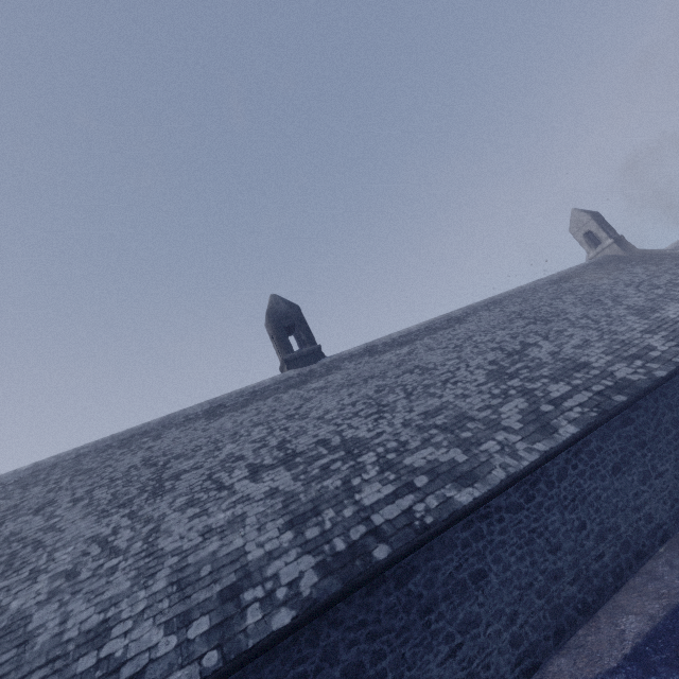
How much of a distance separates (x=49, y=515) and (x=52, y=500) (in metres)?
0.70

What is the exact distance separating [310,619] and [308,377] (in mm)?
9123

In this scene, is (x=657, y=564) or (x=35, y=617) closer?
(x=35, y=617)

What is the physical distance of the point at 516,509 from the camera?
745 cm

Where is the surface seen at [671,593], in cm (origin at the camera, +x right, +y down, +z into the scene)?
(629, 482, 644)

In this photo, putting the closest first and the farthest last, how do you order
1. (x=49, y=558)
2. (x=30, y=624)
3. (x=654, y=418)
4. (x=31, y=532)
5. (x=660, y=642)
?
(x=660, y=642)
(x=30, y=624)
(x=49, y=558)
(x=31, y=532)
(x=654, y=418)

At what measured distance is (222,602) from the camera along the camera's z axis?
6105 millimetres

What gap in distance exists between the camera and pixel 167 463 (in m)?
10.2

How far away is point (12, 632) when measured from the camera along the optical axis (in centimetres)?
620

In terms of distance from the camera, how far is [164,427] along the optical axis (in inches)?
484

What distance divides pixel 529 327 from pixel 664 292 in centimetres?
694

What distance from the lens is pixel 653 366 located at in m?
10.5

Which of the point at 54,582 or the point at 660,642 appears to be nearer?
the point at 660,642

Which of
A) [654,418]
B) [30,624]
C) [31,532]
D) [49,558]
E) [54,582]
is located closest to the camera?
[30,624]

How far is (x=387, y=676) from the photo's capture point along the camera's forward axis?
572cm

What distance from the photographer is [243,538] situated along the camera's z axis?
23.8 ft

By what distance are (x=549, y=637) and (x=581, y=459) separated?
383 cm

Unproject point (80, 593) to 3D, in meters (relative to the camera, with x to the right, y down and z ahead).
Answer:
(-5.11, 5.01, 6.69)

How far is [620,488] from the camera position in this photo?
8.23 metres

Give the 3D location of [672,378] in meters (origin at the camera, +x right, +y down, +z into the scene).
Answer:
(9.80, 1.14, 10.00)

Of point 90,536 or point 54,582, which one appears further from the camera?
point 90,536

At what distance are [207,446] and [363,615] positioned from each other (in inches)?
266

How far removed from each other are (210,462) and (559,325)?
14.4m
